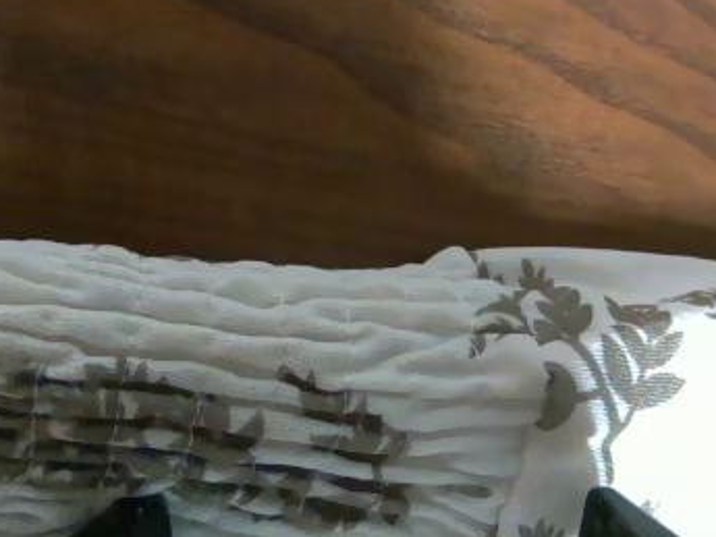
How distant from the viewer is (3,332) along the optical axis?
8.1 centimetres

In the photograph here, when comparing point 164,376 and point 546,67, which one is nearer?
point 164,376

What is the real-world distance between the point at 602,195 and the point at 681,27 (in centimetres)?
4.1

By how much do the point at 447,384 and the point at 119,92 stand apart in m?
0.062

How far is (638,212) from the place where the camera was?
137 mm

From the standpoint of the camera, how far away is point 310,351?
0.090m

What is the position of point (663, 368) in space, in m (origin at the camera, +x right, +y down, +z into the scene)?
(0.050, 0.016, 0.109)

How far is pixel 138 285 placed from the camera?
0.089 meters

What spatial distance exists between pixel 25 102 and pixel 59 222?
0.66 inches

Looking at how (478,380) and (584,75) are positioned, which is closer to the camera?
(478,380)

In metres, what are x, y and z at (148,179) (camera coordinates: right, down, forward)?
(-0.031, -0.013, 0.099)

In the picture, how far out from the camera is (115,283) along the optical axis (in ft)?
0.288

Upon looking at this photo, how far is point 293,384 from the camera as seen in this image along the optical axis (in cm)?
8.9

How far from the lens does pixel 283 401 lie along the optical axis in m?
0.088

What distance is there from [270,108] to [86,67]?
2.7 centimetres

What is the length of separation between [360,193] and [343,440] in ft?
0.137

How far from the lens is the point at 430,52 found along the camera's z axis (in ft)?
0.383

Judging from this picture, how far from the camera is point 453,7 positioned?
0.118 metres

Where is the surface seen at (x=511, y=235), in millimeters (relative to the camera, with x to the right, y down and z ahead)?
(28, -6, 125)
